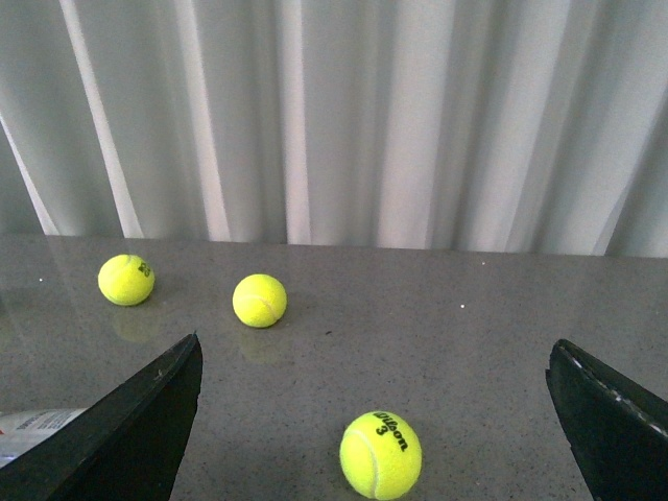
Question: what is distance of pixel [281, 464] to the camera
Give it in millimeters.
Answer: Close to 373 millimeters.

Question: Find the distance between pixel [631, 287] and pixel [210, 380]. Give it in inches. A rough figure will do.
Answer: Somewhere around 25 inches.

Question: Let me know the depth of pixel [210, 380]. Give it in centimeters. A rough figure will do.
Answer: I'd estimate 46 centimeters.

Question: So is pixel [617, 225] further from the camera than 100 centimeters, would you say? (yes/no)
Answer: No.

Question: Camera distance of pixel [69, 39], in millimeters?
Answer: The camera is 576 millimeters from pixel [69, 39].

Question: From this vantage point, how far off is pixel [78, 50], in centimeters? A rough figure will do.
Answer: The camera is 57 centimeters from pixel [78, 50].

